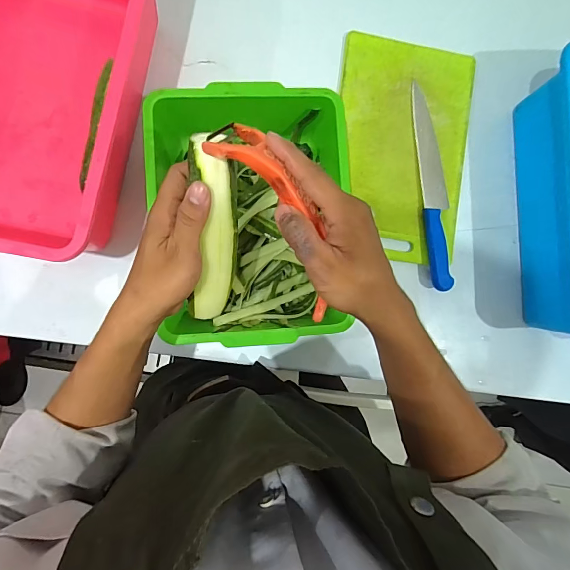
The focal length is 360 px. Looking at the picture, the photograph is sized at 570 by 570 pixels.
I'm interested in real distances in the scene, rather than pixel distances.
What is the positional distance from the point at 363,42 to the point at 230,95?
26.6 centimetres

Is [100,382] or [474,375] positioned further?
[474,375]

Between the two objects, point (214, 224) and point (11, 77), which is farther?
point (11, 77)

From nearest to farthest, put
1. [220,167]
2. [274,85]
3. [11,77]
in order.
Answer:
[220,167]
[274,85]
[11,77]

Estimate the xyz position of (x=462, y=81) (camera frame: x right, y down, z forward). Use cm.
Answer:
(27.4, -31.3, 56.1)

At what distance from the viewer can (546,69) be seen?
0.586 m

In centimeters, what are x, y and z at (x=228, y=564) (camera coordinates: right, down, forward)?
(-2.8, 13.9, 18.1)

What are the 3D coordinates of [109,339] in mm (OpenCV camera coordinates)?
(-146, 45, 302)

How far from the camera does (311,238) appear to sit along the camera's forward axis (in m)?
0.262

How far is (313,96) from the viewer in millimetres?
439

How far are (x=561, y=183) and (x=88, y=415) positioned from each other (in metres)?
0.599

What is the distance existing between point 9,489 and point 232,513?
0.200 metres

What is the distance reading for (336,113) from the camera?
439 mm

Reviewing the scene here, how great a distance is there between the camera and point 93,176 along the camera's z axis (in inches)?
15.06

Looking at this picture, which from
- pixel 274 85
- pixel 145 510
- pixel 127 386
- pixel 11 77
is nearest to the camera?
pixel 145 510

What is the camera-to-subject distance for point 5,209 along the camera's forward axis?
0.490 metres

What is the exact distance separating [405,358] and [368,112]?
401 millimetres

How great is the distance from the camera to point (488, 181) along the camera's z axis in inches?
22.35

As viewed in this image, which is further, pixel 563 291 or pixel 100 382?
pixel 563 291

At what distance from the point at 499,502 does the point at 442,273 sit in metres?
0.302

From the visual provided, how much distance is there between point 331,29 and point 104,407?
0.600 m

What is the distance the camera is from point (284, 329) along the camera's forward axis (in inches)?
16.85

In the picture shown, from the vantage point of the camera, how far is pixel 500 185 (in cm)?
57.0
